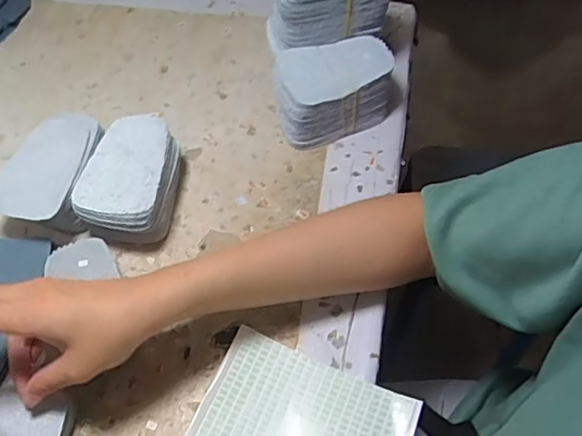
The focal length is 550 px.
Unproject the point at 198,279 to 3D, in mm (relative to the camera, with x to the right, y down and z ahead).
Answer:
(-60, 40, 355)

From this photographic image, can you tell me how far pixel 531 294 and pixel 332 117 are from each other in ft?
0.763

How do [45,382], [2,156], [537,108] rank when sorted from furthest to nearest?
1. [537,108]
2. [2,156]
3. [45,382]

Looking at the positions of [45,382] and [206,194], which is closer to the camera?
[45,382]

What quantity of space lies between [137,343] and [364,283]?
0.168m

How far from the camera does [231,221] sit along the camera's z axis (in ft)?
1.577

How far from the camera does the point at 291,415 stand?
38.9 centimetres

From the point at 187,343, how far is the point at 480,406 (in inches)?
11.64

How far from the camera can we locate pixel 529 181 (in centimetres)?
33.5

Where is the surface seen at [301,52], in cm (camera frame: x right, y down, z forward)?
(0.9, -15.3, 50.9)

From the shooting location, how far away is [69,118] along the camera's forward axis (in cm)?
47.1

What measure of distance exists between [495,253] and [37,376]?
0.304 m

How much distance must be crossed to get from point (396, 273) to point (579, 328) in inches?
5.14

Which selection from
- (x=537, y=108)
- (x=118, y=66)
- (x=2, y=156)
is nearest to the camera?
(x=2, y=156)

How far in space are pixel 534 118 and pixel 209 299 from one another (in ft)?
5.048

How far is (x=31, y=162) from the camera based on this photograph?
0.446 metres

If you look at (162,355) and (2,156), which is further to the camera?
(2,156)

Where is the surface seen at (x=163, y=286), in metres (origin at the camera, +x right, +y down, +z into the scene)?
(-0.082, 0.044, 0.348)

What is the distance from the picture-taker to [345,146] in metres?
0.520

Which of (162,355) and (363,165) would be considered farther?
(363,165)

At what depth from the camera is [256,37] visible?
2.004 feet

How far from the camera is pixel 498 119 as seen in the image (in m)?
1.659

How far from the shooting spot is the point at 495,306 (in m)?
0.380
